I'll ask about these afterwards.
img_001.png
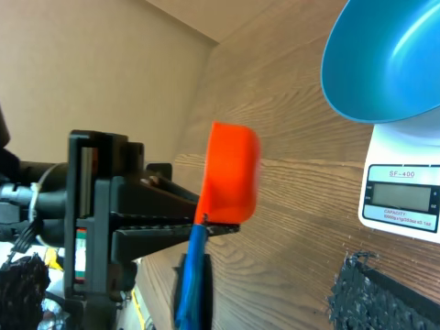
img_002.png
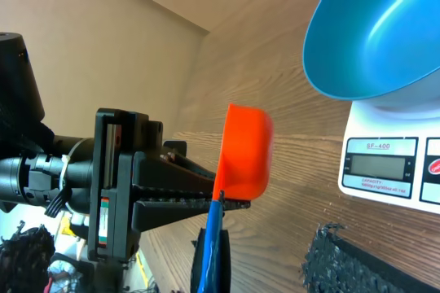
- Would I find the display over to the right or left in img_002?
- right
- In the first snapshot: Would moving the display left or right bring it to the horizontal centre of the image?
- left
